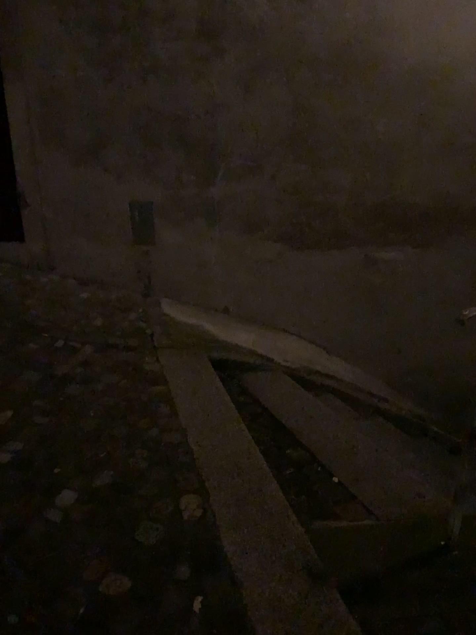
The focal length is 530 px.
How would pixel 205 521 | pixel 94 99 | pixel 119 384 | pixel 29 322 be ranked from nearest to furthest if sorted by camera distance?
pixel 205 521 < pixel 119 384 < pixel 29 322 < pixel 94 99

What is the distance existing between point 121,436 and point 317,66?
7.75 ft

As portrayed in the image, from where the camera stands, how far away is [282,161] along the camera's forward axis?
10.9 feet

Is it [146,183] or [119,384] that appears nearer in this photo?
[119,384]

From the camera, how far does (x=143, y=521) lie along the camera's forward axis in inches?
68.5

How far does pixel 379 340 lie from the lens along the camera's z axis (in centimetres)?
367

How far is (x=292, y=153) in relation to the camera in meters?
3.31

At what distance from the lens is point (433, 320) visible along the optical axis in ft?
11.8

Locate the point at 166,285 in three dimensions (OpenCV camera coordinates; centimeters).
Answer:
(-51, -18, 376)

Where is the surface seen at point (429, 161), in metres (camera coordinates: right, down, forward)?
(1.17, -0.91, 3.21)

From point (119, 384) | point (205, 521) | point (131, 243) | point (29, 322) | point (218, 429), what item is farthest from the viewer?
point (131, 243)

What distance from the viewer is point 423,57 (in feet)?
9.87

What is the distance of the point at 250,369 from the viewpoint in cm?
323

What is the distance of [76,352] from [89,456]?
949mm

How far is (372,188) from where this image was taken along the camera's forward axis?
3.32m

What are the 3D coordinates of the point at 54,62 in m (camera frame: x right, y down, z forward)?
(-1.15, -1.56, 3.31)

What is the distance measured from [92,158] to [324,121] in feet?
5.03

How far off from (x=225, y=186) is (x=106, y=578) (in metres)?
2.52

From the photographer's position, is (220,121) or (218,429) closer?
(218,429)

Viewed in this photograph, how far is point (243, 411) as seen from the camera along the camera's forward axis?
2729 millimetres

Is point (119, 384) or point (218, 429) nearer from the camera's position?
point (218, 429)

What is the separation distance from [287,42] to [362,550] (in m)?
2.72

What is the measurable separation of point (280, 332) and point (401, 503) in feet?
5.93
